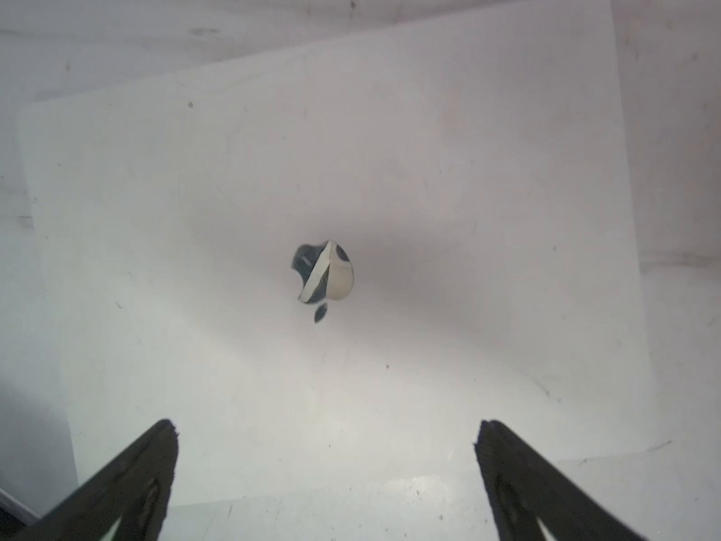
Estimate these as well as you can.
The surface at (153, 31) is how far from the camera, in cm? About 15.0 cm.
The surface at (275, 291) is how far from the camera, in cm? About 15.4 cm.
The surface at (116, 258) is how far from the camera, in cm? About 15.5 cm.
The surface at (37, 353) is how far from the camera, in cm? About 15.7 cm.
